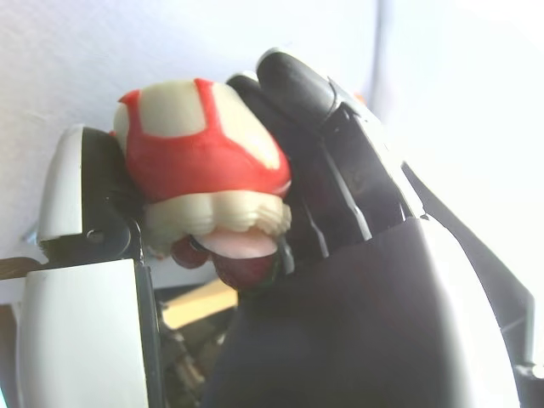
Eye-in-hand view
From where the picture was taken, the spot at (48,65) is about 18.3 cm away.
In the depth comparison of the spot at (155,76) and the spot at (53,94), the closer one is the spot at (53,94).
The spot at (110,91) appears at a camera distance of 22.3 cm.
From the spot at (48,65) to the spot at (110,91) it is 4.4 cm.
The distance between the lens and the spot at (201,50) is 24.2 cm.
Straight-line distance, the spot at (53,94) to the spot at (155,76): 7.5 cm.
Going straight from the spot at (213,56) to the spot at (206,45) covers 1.4 cm.
